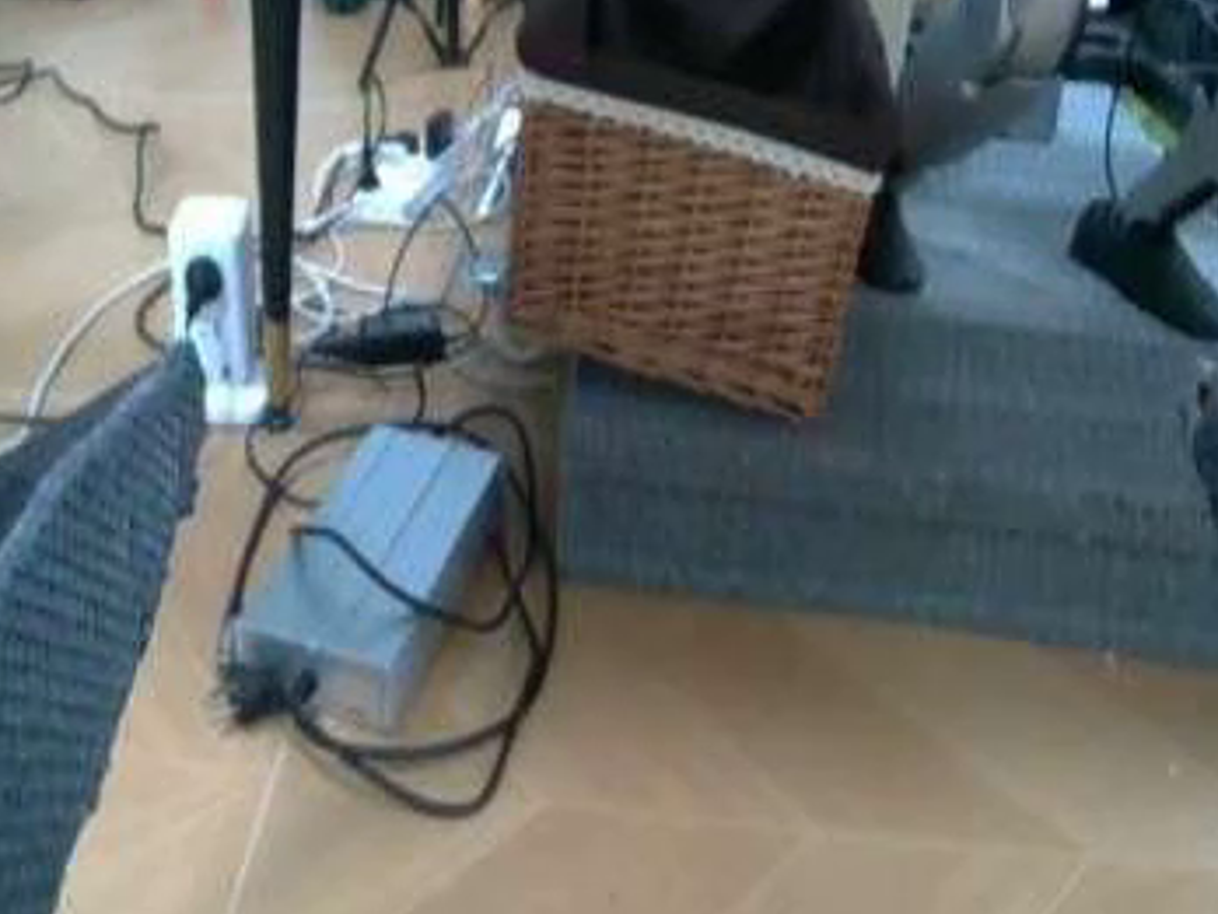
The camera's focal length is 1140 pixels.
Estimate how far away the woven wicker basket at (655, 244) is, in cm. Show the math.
Physical size ~ 28.5 cm
Opposite edges: (515, 208), (847, 295)
Size in the image = sqrt((847 - 515)**2 + (295 - 208)**2) = 343 px
Distance from the camera = focal length * physical size / size in the image = 1140 * 28.5 / 343 = 94.7 cm
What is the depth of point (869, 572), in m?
0.971
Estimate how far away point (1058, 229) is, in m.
1.343
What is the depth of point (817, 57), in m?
1.240
